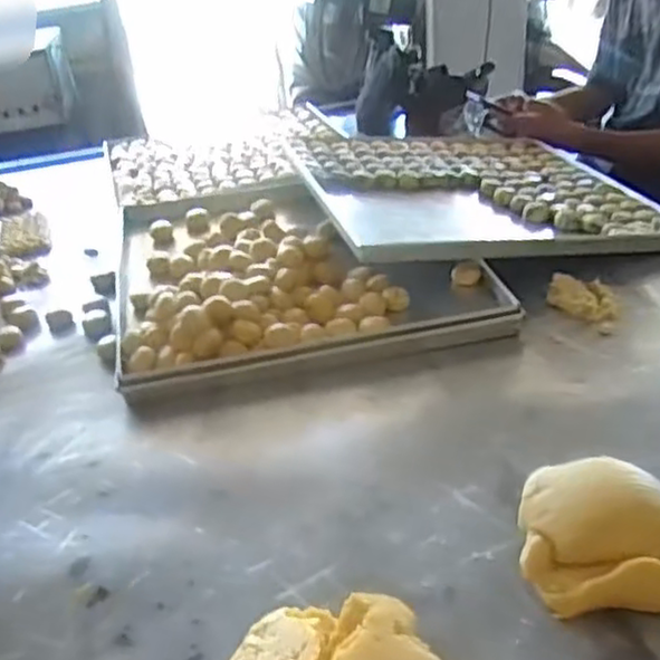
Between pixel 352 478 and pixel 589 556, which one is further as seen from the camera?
pixel 352 478

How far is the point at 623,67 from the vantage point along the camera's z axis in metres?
1.606

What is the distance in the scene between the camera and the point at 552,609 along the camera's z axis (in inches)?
23.09

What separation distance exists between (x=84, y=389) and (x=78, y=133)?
6.626 ft

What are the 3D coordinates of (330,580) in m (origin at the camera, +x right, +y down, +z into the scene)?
(0.000, 0.213, 0.632)

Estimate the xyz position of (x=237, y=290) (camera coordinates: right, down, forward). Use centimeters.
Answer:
(-12.0, -4.9, 98.0)

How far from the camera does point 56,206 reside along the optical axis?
1.431m

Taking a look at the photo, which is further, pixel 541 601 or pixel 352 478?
pixel 352 478

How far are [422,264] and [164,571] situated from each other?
0.563m

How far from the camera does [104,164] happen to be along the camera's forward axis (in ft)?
5.184

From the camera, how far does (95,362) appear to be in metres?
0.987

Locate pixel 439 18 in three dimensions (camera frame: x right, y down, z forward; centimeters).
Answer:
(29.8, -85.7, 224.9)

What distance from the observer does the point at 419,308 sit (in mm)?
1057

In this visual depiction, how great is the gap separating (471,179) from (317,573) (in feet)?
2.696

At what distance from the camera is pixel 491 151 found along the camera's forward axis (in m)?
1.416

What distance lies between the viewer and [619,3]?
1.598 meters

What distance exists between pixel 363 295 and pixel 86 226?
61.0 cm

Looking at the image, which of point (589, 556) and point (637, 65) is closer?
point (589, 556)

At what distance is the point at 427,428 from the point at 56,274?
70.3 cm

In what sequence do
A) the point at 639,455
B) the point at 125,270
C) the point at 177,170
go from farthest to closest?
the point at 177,170, the point at 125,270, the point at 639,455

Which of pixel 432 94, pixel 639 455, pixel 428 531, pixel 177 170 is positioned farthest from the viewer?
pixel 432 94

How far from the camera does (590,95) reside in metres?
1.688

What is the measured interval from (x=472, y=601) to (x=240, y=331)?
0.449 m
